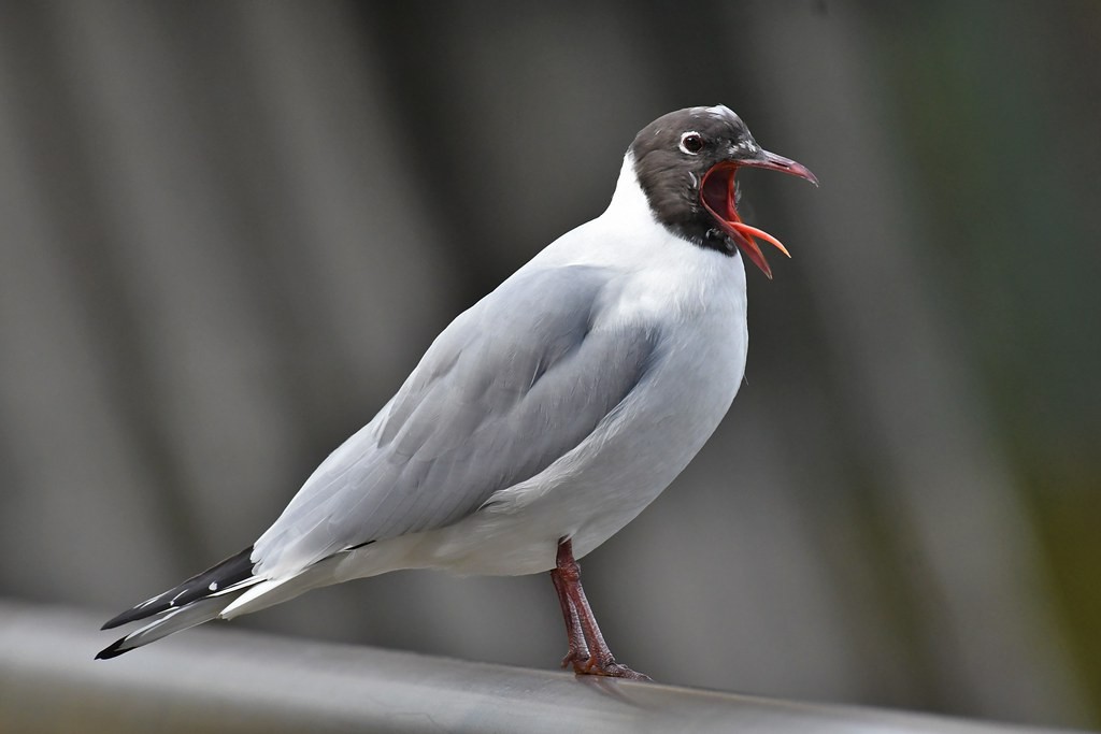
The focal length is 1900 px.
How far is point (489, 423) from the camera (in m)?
0.734
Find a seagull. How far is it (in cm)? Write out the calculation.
Pixel: (537, 407)
Edges: (101, 655), (806, 171)
Size in pixels = √((806 − 101)² + (655 − 171)²) = 855 px
Real size ≈ 33.0 cm
Distance from the camera = focal length × real size / size in pixels = 1900 × 33.0 / 855 = 73.3 cm
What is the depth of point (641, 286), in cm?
73.4
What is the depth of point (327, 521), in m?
0.732
